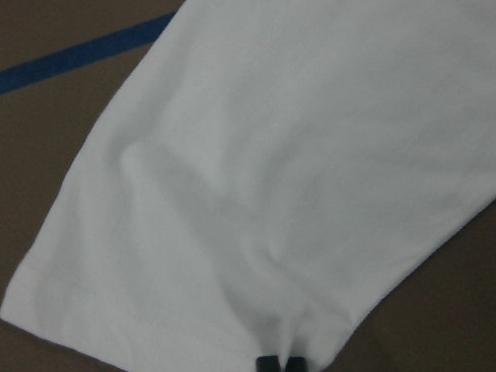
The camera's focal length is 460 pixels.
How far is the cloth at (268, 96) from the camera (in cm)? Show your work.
Real span: about 14.4 cm
Edges: (176, 15), (438, 246)
Span in the image = sqrt((438 - 176)^2 + (246 - 15)^2) = 349 px
Depth = focal length * real span / span in the image = 460 * 14.4 / 349 = 19.0 cm
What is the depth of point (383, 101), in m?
0.193
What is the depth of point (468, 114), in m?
0.191
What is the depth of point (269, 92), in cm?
19.3
